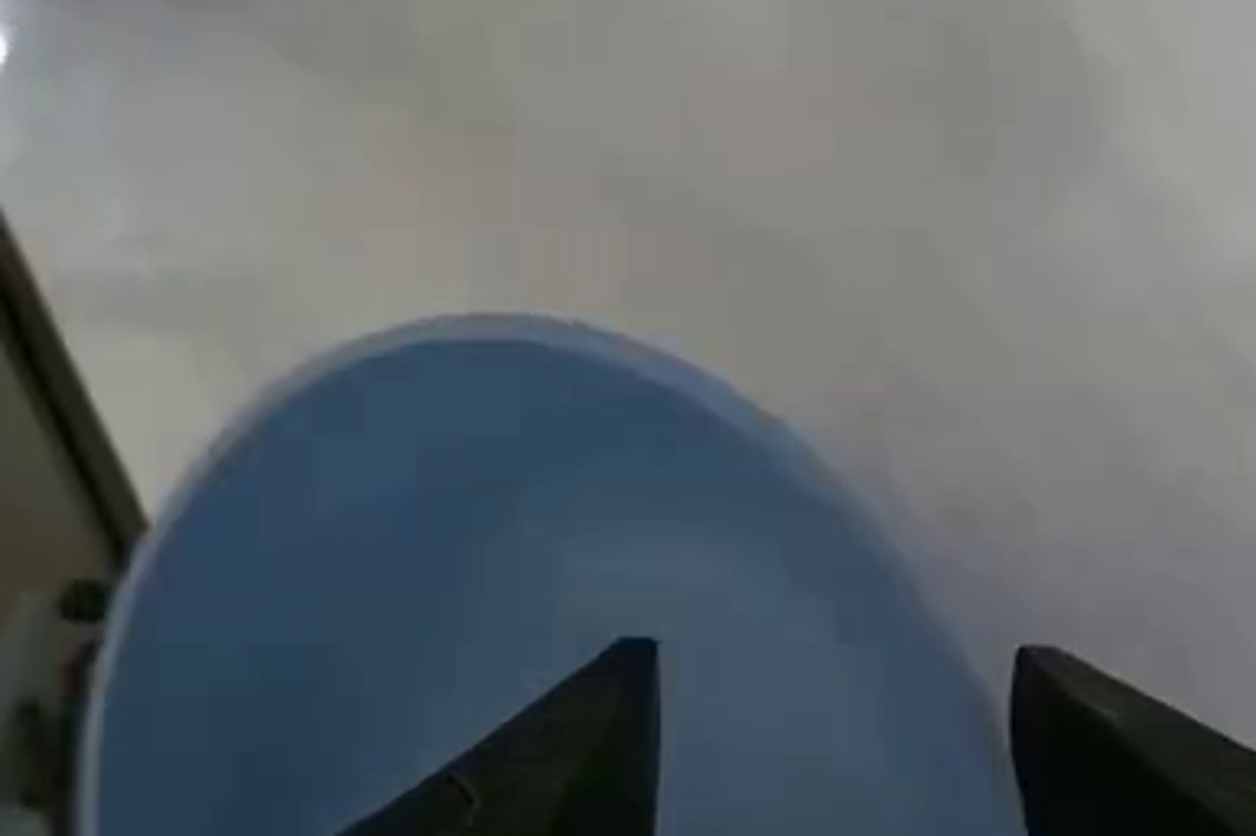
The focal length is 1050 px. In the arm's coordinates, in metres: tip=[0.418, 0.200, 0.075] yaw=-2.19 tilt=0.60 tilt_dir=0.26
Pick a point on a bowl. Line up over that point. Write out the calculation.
Bowl: at (502, 632)
Spot straight below the gripper: (1005, 625)
Gap right in the picture ≈ -0.087 m
Gap up in the picture ≈ -0.004 m
Picture right, in the arm's axes = (cos(yaw), sin(yaw)) = (cos(-2.19), sin(-2.19)) = (-0.580, -0.814)
Picture up, in the arm's axes = (-sin(yaw), cos(yaw)) = (0.814, -0.580)
Move = gap right × picture right + gap up × picture up = -0.087 × (-0.580, -0.814) + (-0.004) × (0.814, -0.580) = (0.047, 0.073) m
New position = tip + move = (0.418, 0.200) + (0.047, 0.073) = (0.465, 0.273) m
Distance to move = √(0.047² + 0.073²) = 0.087 m
Lined up before the move (within 0.02 m)? 0.087 ≥ 0.02, so no
